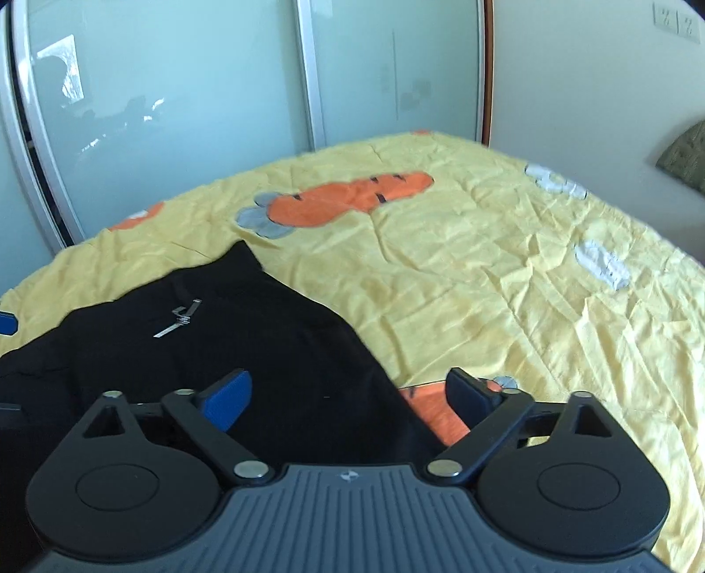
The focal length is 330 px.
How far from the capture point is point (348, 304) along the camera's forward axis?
23.8 cm

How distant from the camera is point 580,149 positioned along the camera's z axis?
0.889 m

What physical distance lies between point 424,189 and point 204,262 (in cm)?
25.7

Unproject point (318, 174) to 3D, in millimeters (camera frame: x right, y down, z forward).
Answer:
(-40, -159, 417)

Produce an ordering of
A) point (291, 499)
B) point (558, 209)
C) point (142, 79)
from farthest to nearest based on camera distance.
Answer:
point (142, 79)
point (558, 209)
point (291, 499)

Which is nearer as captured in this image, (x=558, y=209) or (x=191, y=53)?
(x=558, y=209)

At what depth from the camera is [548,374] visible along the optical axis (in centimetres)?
17.7

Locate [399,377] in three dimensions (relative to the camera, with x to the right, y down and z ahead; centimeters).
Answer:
(3.0, 4.9, 19.0)

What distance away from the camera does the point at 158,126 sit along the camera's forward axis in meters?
0.633

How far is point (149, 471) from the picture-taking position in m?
0.047

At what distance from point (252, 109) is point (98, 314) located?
72.7 cm

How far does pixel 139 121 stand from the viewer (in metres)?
0.597

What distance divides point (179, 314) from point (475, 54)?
53.29 inches

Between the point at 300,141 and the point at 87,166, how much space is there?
0.593 meters

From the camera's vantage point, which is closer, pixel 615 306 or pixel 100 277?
pixel 615 306

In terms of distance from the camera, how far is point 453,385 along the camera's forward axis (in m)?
0.131

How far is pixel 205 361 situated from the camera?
193 mm

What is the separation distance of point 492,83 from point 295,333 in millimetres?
1377

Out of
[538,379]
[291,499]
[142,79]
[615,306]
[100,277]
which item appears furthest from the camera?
[142,79]

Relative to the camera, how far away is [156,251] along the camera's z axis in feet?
1.015

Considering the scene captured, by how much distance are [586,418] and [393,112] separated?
3.486 ft

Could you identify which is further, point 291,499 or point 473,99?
point 473,99

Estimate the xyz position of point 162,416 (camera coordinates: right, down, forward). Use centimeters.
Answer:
(-5.0, 3.2, 7.4)
